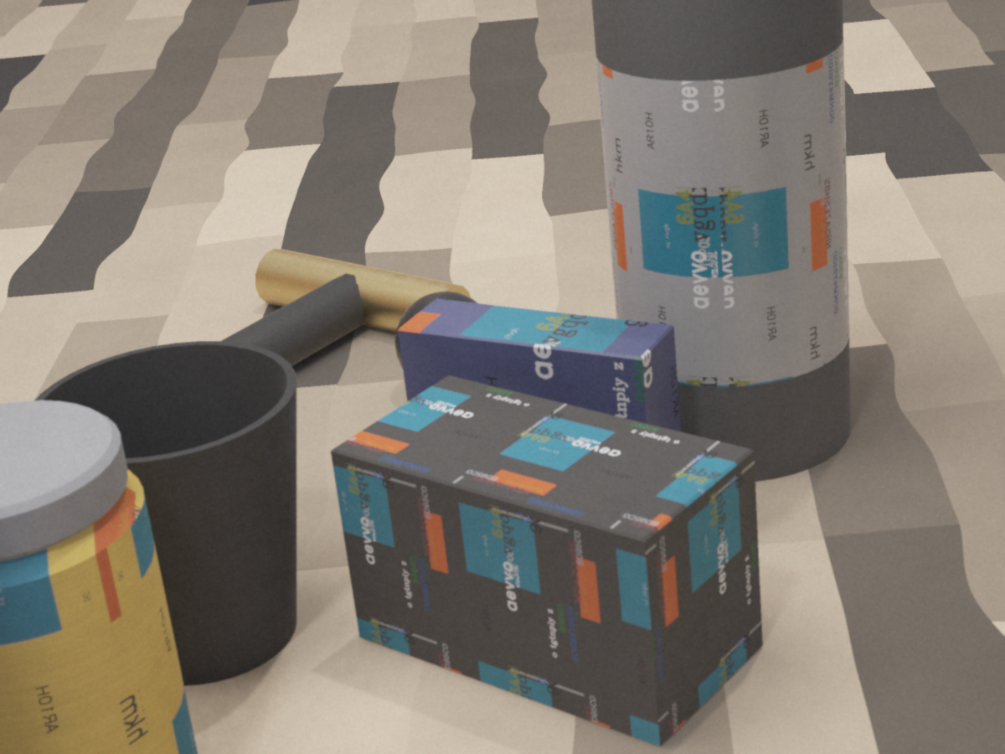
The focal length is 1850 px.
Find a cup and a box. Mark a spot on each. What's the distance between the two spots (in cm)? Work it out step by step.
Cup: at (210, 489), depth ~ 56.4 cm
Box: at (554, 552), depth ~ 54.2 cm
Offset in the image plane ~ 10.6 cm
Depth offset = 56.4 - 54.2 = 2.2 cm
Straight-line distance = sqrt(offset in the image plane**2 + depth offset**2) = sqrt(10.6**2 + 2.2**2) = 10.8 cm
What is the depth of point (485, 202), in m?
0.990
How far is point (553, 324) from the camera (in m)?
0.652
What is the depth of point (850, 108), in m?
1.072
